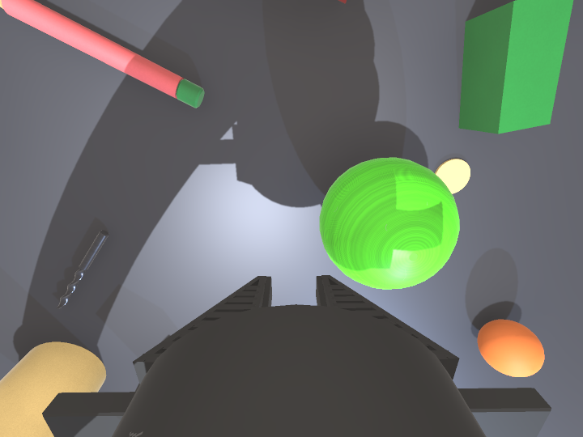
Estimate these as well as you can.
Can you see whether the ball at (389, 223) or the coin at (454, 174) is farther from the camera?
Probably the coin.
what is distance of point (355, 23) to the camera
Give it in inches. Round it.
About 6 inches from the camera.
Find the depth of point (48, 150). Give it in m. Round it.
I'd say 0.17 meters.
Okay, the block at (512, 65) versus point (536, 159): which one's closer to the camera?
The nearer one is the block at (512, 65).
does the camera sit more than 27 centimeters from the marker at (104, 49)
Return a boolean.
false
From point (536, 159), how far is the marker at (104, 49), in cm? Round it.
Estimated: 27 centimeters.
